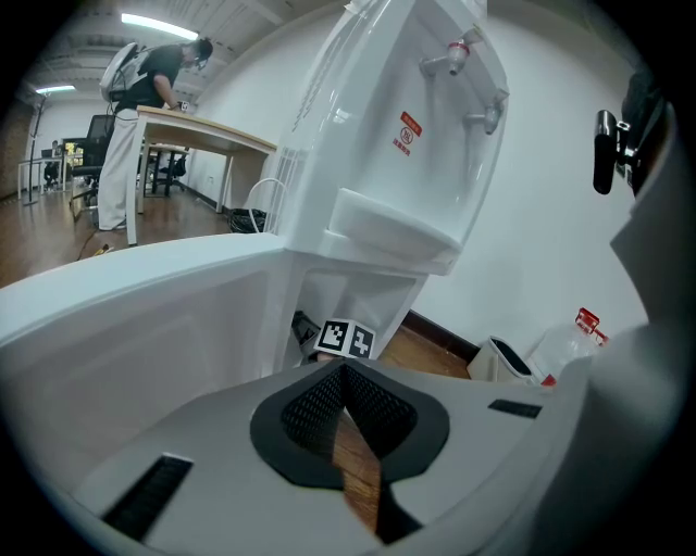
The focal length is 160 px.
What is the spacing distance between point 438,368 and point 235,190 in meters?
2.060

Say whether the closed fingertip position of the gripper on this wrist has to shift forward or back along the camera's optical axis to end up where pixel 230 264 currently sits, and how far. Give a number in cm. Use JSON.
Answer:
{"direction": "back", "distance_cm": 2.1}

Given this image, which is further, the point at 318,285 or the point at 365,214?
the point at 318,285

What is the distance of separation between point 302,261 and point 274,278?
3.5cm

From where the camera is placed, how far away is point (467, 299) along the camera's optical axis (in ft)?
2.168

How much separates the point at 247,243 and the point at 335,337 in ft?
0.688

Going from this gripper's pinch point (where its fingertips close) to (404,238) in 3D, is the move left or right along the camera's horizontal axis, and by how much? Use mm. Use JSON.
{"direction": "right", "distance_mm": 48}

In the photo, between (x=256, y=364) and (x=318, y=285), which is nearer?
(x=256, y=364)

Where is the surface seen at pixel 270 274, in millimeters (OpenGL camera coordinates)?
(-62, 2, -128)

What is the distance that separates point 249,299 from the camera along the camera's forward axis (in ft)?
0.402

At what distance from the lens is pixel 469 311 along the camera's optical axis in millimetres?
662

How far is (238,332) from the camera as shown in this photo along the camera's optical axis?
0.131m

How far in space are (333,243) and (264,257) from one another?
0.056 m

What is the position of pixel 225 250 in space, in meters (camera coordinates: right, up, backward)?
(-0.079, 0.017, -0.093)

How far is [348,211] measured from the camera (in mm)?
123

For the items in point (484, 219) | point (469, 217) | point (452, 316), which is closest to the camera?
point (469, 217)

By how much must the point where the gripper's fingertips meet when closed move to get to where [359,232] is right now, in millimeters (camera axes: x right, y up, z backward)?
(4, 91, -27)

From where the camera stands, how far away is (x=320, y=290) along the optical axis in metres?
0.420

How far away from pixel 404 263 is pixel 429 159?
0.452 ft

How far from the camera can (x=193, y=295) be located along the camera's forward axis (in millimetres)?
79

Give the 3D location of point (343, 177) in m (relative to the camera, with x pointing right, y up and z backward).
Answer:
(-0.002, 0.078, -0.117)

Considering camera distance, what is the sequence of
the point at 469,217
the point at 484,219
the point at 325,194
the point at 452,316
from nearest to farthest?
1. the point at 325,194
2. the point at 469,217
3. the point at 484,219
4. the point at 452,316

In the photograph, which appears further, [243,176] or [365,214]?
[243,176]

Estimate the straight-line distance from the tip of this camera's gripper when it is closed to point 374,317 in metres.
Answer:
0.293

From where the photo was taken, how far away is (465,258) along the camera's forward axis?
0.639 metres

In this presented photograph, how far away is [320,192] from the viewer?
114mm

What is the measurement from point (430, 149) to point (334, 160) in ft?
0.472
